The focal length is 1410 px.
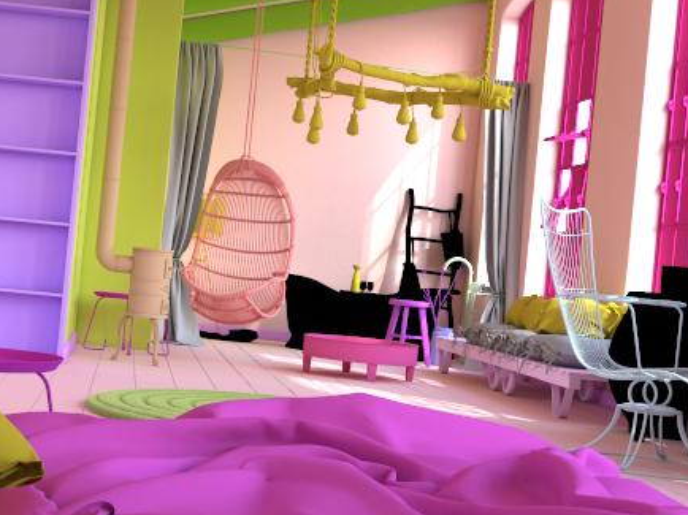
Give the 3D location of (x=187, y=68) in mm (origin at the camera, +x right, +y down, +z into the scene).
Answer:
(-1434, -1732, 12827)

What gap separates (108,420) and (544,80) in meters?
10.4

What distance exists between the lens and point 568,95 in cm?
1292

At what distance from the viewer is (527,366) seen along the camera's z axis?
9745mm

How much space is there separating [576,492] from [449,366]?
36.3 ft

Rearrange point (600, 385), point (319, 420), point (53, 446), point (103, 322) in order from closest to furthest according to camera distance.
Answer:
point (53, 446) < point (319, 420) < point (600, 385) < point (103, 322)

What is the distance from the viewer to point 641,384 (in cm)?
800

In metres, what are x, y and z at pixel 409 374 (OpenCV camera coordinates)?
(0.50, 0.90, 10.90)

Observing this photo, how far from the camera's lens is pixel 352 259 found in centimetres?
1498

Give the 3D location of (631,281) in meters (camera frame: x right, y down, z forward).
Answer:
(2.07, 0.17, 10.39)

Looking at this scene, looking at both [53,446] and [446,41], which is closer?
[53,446]

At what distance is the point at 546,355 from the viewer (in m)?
9.53

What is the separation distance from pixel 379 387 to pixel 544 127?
3.97m

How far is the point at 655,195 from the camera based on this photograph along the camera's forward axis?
10.4 metres

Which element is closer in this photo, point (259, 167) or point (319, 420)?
point (319, 420)

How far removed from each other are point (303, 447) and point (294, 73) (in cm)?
1237

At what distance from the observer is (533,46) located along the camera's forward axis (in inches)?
528

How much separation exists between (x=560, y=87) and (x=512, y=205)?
1153 mm

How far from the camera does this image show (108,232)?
995 cm

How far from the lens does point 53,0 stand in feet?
30.8

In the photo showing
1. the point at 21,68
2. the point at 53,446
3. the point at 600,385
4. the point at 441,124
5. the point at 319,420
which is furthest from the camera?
the point at 441,124

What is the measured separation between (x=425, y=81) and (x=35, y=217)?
2.99 metres

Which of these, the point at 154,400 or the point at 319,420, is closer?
the point at 319,420
